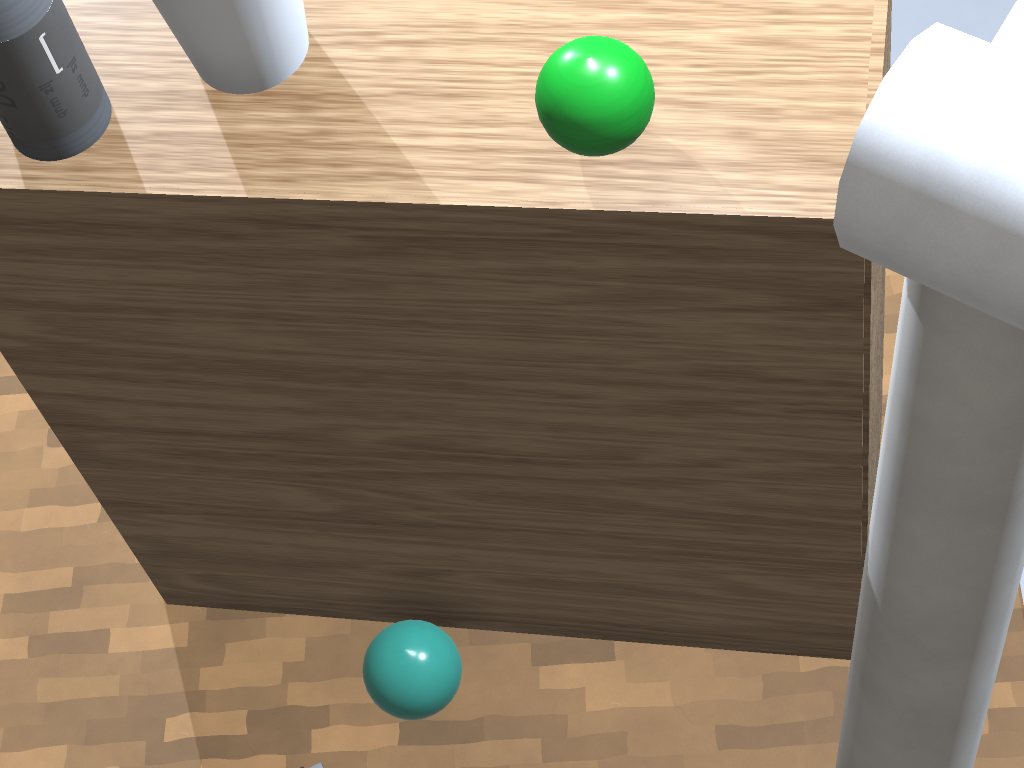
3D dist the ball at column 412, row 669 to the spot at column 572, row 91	50.6 cm
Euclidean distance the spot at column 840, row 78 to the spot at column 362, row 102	23.7 cm
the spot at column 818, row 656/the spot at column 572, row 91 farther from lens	the spot at column 818, row 656
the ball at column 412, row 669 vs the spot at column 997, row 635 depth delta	41.8 cm
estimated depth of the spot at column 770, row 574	122.2 cm
